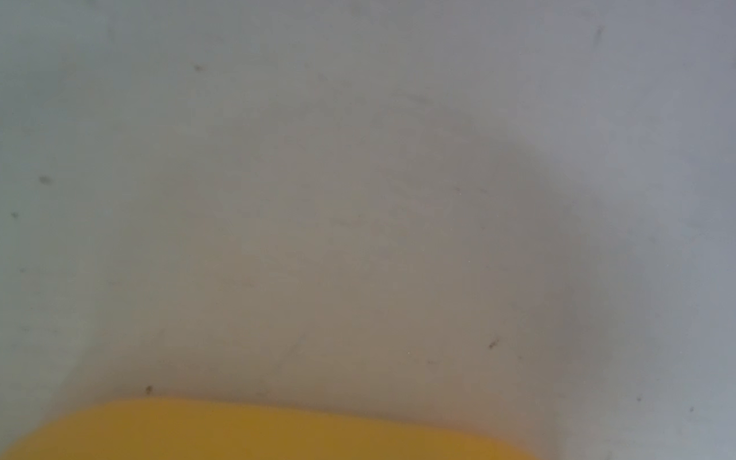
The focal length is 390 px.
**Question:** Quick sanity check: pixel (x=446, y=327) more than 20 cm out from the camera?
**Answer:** no

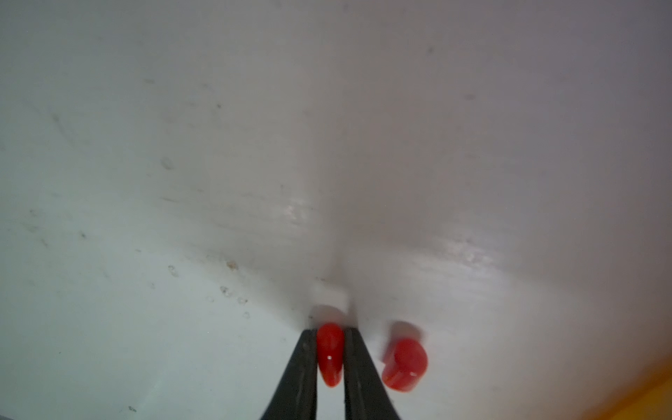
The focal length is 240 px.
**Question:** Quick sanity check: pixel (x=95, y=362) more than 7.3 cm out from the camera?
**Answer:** yes

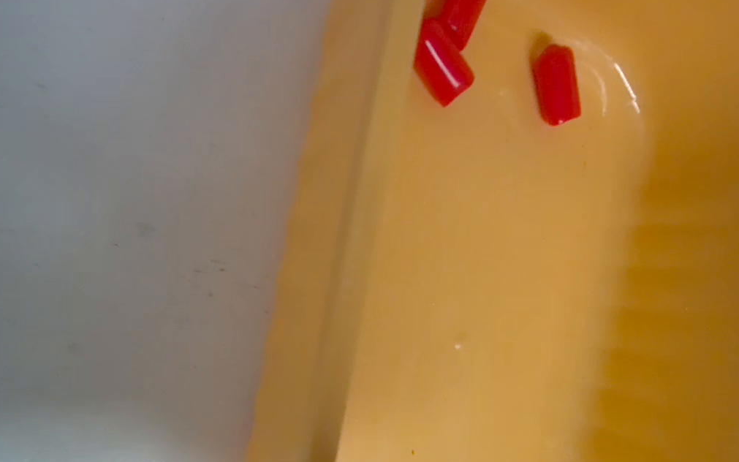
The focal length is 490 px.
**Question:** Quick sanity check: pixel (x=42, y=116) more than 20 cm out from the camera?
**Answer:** no

